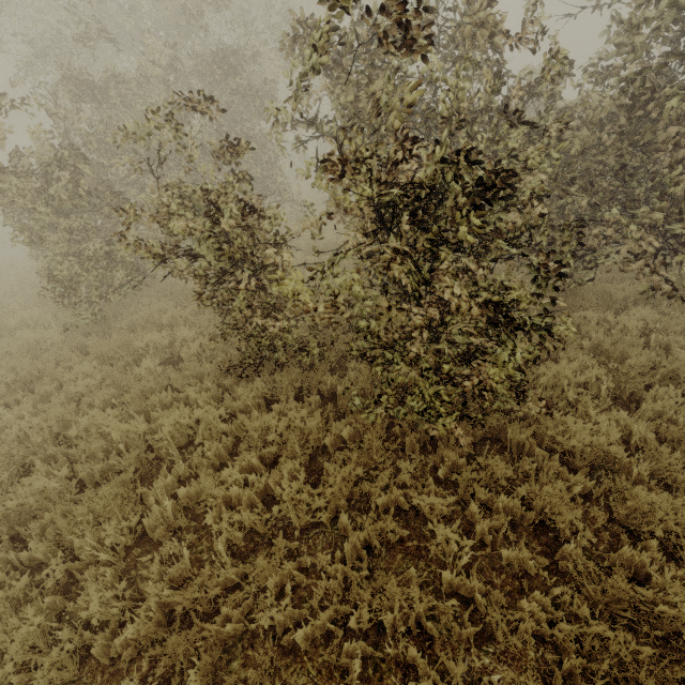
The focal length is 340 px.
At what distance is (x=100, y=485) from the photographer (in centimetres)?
469

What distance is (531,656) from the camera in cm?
291

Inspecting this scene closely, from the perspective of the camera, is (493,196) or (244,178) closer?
(493,196)

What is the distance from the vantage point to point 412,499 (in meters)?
3.93

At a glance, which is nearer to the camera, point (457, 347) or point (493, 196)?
point (493, 196)

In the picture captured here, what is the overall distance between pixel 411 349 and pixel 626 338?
484 cm

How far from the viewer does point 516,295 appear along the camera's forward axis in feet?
9.42

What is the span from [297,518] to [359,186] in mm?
3562

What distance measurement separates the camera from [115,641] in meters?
3.07

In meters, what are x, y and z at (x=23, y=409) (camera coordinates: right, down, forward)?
(-5.13, 1.07, 5.50)

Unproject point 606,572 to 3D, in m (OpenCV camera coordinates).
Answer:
(2.62, 2.28, 3.40)

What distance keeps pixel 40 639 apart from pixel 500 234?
584cm

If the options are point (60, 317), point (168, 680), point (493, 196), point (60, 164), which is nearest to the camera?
point (493, 196)

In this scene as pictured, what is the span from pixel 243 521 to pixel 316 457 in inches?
50.1

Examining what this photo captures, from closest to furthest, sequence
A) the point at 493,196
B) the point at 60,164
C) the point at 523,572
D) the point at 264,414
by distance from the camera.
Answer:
the point at 493,196 → the point at 523,572 → the point at 264,414 → the point at 60,164

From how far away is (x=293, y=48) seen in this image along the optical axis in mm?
4922

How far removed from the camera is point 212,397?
18.7 ft

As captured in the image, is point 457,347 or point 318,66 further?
point 457,347

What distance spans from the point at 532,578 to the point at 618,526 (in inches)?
48.2

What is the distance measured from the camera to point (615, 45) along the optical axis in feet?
15.4

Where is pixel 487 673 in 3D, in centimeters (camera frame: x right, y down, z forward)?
(122, 278, 288)

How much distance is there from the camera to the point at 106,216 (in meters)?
6.68

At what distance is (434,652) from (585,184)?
264 inches
